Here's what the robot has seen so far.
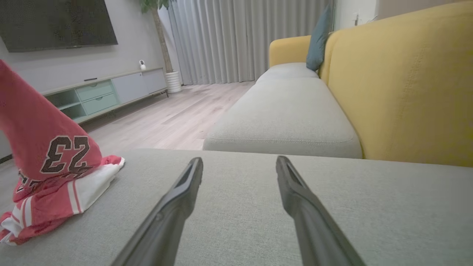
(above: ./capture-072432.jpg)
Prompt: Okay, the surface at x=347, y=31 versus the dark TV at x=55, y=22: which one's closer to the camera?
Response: surface at x=347, y=31

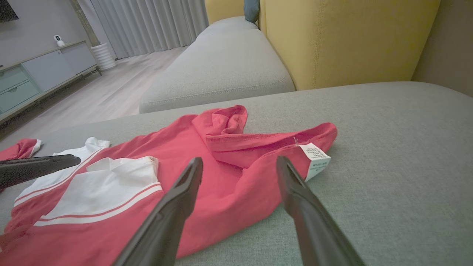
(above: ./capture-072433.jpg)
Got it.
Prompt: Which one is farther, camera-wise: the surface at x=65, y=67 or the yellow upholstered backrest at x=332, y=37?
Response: surface at x=65, y=67

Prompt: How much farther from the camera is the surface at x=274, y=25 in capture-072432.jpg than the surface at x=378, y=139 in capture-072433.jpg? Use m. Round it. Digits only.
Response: 2.9

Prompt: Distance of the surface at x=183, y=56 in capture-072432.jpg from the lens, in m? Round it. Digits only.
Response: 3.9

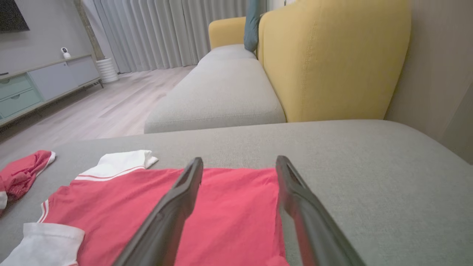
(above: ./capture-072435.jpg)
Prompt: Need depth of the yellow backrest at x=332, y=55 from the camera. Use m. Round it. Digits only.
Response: 0.5

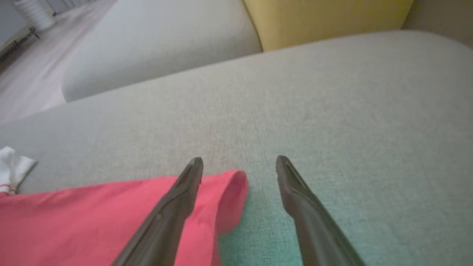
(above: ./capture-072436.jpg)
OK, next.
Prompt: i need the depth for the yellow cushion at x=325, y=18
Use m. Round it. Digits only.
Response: 0.3

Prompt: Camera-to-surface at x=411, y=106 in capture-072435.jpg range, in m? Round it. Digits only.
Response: 0.5

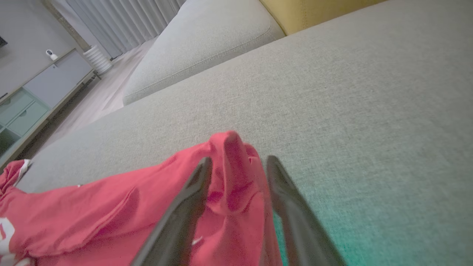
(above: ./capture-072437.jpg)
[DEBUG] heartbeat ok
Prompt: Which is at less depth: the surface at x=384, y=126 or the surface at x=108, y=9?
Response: surface at x=384, y=126

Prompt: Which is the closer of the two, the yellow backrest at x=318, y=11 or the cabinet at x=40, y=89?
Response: yellow backrest

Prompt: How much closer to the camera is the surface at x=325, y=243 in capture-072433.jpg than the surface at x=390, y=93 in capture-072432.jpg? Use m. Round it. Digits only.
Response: 0.4

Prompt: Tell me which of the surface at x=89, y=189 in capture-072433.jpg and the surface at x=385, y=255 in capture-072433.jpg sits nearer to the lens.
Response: surface at x=385, y=255 in capture-072433.jpg

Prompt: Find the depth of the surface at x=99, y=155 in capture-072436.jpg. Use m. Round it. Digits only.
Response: 0.2

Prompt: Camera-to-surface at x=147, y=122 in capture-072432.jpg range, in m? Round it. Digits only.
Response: 2.1

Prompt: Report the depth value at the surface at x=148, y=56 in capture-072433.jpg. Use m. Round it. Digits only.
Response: 3.2

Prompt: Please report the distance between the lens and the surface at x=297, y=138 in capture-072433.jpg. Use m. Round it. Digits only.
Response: 0.2

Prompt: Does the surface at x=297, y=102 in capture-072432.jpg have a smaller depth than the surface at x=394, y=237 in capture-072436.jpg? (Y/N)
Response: N

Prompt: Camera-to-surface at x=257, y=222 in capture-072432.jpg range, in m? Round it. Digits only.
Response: 0.3

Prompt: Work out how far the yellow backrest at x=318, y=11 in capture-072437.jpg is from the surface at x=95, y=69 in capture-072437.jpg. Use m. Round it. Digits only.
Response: 3.4

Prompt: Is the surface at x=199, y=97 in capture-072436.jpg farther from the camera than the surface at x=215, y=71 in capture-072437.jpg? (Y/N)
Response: N

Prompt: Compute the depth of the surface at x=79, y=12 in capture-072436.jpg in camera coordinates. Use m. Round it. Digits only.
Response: 2.4

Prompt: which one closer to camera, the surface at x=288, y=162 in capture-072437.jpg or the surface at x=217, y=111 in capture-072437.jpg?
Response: surface at x=288, y=162 in capture-072437.jpg

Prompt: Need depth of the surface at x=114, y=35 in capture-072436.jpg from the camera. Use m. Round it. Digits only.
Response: 0.5

